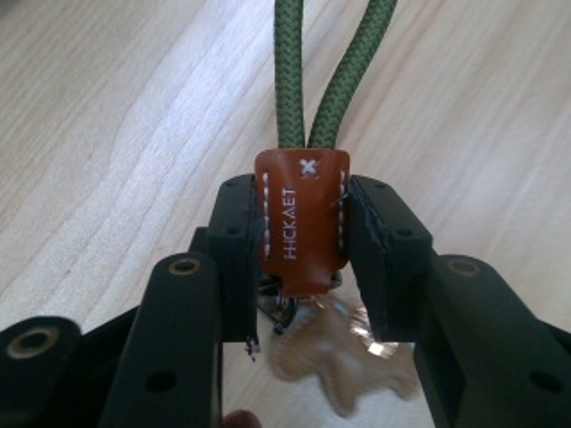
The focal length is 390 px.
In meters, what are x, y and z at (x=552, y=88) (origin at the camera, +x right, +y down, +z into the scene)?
(0.109, -0.052, 0.160)

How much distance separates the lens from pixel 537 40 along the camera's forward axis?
0.159 meters

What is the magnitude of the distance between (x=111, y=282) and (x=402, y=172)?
114 millimetres

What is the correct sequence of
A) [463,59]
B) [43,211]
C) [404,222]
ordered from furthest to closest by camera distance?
1. [463,59]
2. [43,211]
3. [404,222]

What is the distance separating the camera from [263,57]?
0.142 meters

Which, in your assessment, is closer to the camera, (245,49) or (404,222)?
(404,222)

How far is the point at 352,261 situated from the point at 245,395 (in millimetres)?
73

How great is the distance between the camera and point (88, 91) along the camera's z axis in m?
0.133

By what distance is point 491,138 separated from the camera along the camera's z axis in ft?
0.510

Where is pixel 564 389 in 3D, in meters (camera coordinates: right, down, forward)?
(0.036, 0.023, 0.050)

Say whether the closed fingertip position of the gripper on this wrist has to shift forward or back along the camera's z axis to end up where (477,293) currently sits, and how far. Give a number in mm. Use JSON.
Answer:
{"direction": "back", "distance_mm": 39}

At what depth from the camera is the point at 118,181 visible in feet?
0.440

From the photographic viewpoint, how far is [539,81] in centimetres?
15.9

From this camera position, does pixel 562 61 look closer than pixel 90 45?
No

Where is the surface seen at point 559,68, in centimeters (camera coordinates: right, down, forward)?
(11.3, -6.0, 16.0)

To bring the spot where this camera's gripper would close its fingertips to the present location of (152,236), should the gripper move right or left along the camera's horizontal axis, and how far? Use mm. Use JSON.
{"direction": "left", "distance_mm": 50}

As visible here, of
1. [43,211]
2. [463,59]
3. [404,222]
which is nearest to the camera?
[404,222]

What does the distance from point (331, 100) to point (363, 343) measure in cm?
8.7

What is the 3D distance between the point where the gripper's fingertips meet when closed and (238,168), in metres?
0.040

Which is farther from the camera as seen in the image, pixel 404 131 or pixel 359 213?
pixel 404 131

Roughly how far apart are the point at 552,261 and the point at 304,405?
0.115 m

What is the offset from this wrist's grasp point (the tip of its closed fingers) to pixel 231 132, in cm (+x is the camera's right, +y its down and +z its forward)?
(-2.2, -2.5, 3.2)

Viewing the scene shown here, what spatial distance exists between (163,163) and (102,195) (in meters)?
0.024

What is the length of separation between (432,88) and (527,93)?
41 millimetres

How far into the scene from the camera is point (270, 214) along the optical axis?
0.098m

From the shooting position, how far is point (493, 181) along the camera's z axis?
155 millimetres

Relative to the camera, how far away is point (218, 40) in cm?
14.0
